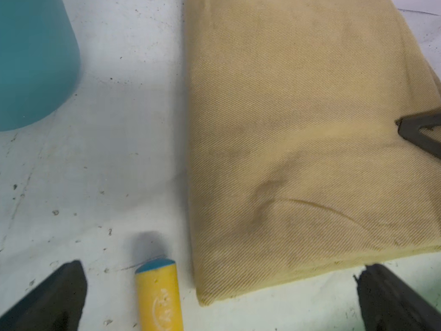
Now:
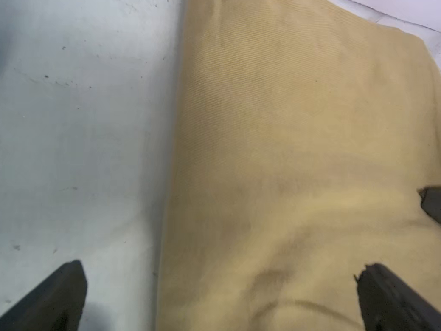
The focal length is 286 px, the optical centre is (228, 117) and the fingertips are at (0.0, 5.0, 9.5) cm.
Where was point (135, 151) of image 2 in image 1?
[175, 127]
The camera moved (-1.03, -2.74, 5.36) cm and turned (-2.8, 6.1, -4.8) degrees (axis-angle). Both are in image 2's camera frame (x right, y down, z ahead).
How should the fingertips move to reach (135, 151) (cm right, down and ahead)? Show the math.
Match in image 1: (175, 127)
Lens distortion: small
Corrected for the turn = (175, 127) rotated by (2.8, -6.1, 4.8) degrees = (143, 107)
Shift in y = 107 - 151 = -44 px
Pixels from centre = 107 - 117 = -10 px
Depth = (focal length * move down - pixels from centre * move ahead) / shift = (286 * (-2.74) - (-10) * 5.36) / (-44) = (-783.64 - (-53.6)) / (-44) = -730.04 / (-44) = 16.6 cm
Right of the camera: about -5.4 cm
Down from the camera: about 1.8 cm
From the fingertips = (right, down, depth) - fingertips = (-5.4, 1.8, 16.6) - (0.0, 5.0, 9.5) = (-5.4, -3.2, 7.1) cm
Between the fingers? no
